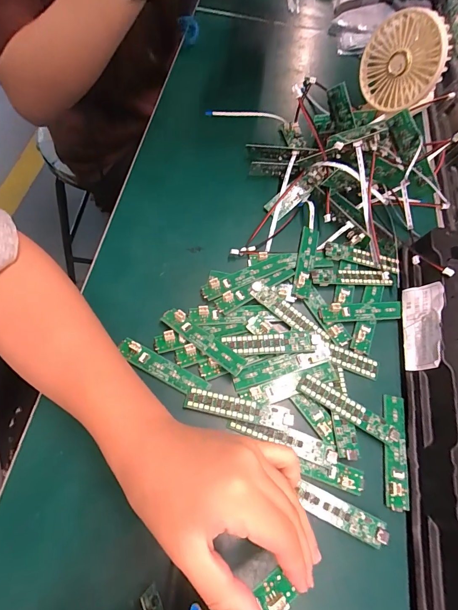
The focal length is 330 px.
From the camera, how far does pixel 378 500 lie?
0.246 meters

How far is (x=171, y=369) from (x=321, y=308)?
0.145m

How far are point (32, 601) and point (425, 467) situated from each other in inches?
11.19

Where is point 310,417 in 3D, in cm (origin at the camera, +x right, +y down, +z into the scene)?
(6.5, 9.0, 26.6)

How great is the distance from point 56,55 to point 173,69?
0.171m

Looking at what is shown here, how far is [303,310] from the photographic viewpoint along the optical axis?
30.8cm

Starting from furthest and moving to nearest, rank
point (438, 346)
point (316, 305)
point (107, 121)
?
1. point (107, 121)
2. point (316, 305)
3. point (438, 346)

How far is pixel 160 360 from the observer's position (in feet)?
0.908

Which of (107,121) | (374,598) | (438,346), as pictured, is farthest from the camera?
(107,121)

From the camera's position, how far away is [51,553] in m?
0.217

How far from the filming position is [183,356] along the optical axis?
280 millimetres

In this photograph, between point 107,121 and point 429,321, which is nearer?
point 429,321

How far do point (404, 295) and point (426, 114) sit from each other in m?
0.279

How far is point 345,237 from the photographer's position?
0.343 meters

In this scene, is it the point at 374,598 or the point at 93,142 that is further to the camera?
the point at 93,142

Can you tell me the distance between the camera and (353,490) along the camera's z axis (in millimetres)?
245

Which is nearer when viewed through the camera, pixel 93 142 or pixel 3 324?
pixel 3 324

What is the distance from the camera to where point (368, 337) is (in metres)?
0.298

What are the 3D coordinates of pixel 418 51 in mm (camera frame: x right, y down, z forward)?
(188, -251, 343)

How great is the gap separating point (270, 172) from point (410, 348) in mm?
228

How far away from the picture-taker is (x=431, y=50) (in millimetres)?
334

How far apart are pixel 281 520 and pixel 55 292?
218mm

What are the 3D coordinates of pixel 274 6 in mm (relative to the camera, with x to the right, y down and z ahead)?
(68, -452, 522)
